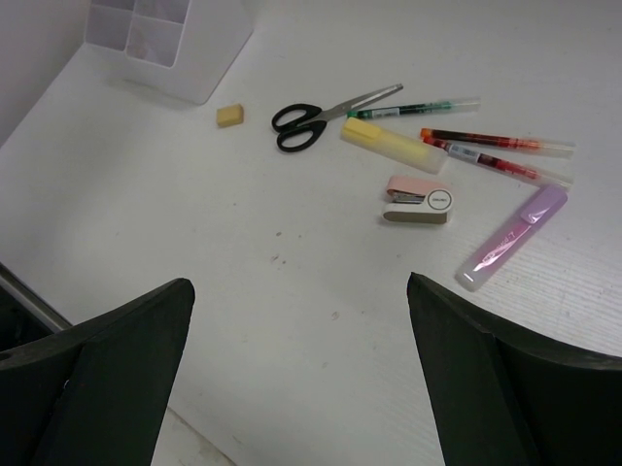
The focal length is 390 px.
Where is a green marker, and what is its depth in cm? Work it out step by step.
Location: (459, 104)
Edge pixels: (347, 114), (480, 104)
Apparent size = √((480 − 347)² + (114 − 104)²) = 133 px
Real size ≈ 14.1 cm
Distance = focal length × real size / apparent size = 390 × 14.1 / 133 = 41.3 cm
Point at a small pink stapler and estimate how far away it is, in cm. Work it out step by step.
Location: (422, 201)
Edge pixels: (391, 197), (451, 207)
Apparent size = √((451 − 391)² + (207 − 197)²) = 61 px
Real size ≈ 5.7 cm
Distance = focal length × real size / apparent size = 390 × 5.7 / 61 = 36.4 cm
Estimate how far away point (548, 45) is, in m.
0.40
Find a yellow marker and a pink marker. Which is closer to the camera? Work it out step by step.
Yellow marker: pixel (404, 149), depth ≈ 39.4 cm
Pink marker: pixel (547, 201), depth ≈ 33.6 cm
Compare the depths: 33.6 < 39.4
Closer: pink marker
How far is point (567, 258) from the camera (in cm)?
32.6
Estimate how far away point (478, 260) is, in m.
0.34
